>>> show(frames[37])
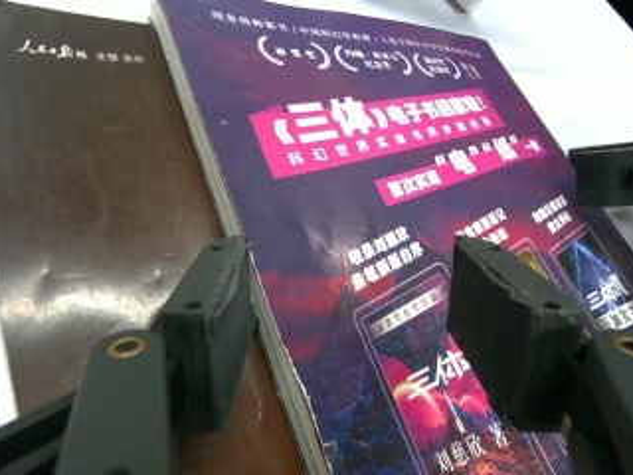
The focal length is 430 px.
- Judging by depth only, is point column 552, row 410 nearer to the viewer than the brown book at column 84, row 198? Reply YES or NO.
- YES
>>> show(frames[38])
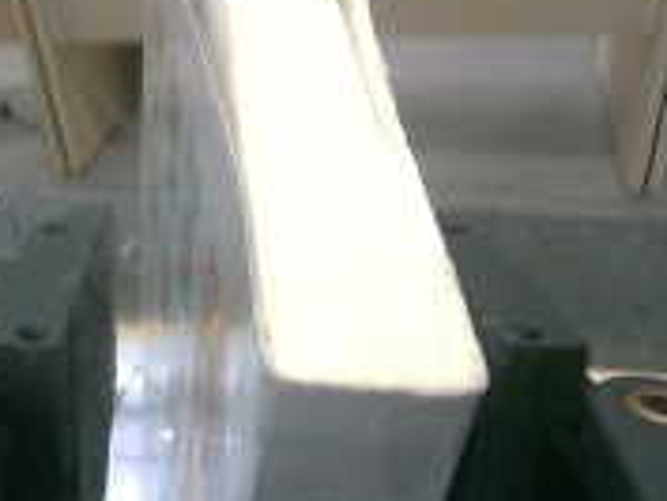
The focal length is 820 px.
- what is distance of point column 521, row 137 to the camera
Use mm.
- 1860 millimetres
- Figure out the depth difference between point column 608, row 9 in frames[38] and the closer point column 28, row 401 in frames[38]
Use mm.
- 1383 millimetres
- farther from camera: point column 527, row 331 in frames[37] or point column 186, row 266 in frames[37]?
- point column 186, row 266 in frames[37]
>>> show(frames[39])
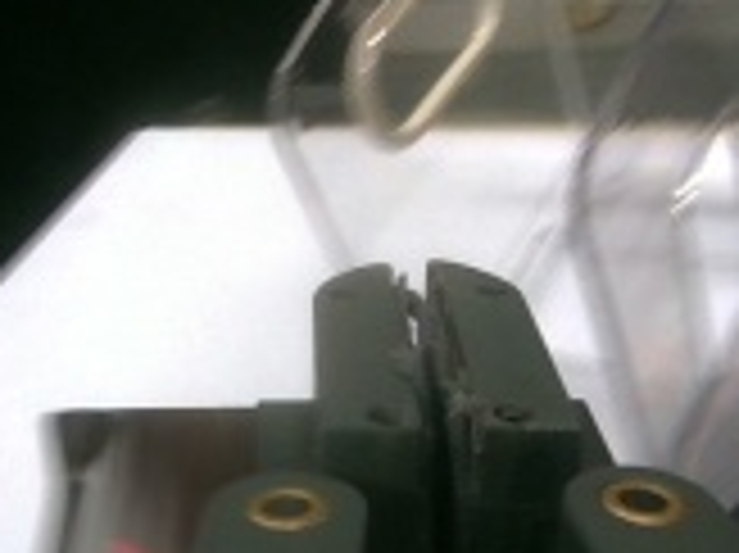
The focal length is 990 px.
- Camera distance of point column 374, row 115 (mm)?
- 282 millimetres
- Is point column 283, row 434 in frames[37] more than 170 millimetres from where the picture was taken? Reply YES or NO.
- NO
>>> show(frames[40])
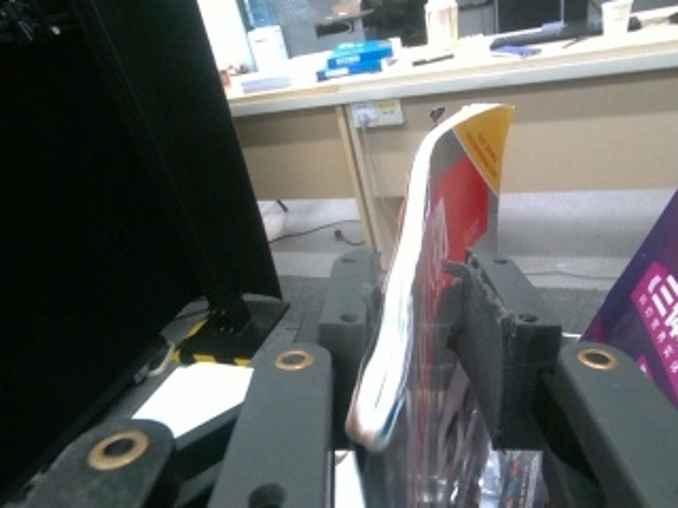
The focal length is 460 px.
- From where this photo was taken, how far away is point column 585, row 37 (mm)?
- 1272 millimetres
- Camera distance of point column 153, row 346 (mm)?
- 1566 millimetres
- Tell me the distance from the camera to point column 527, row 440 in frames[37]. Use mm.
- 118 millimetres
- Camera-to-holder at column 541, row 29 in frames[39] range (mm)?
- 364 millimetres
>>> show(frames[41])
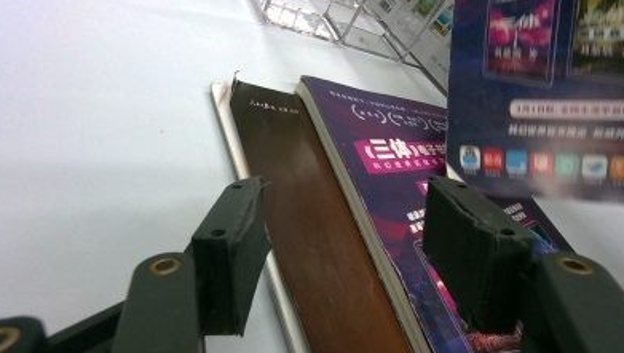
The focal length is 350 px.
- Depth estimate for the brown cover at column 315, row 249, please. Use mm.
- 151 millimetres
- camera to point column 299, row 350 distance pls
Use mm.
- 120 millimetres
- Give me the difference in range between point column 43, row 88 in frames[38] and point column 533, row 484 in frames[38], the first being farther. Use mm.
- 1585 millimetres
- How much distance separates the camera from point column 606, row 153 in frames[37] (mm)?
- 173 millimetres
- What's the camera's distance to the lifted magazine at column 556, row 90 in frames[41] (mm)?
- 199 millimetres
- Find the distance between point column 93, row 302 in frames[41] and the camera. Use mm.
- 108 millimetres
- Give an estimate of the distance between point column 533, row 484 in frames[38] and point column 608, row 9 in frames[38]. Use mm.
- 1501 millimetres
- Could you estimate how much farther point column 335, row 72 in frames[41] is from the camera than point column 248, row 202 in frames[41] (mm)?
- 197 millimetres
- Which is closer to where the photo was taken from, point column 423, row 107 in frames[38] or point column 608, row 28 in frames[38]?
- point column 608, row 28 in frames[38]
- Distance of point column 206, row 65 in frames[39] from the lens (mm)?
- 1675 millimetres
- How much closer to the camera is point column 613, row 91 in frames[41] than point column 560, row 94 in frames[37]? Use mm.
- 95 millimetres
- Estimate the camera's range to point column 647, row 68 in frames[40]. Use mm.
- 1085 millimetres
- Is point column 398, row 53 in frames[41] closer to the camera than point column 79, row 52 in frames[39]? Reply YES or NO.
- YES
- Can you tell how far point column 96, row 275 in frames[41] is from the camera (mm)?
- 113 millimetres
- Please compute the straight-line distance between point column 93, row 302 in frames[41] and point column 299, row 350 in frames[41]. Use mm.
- 68 millimetres
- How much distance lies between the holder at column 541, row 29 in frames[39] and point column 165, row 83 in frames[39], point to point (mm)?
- 1397 millimetres
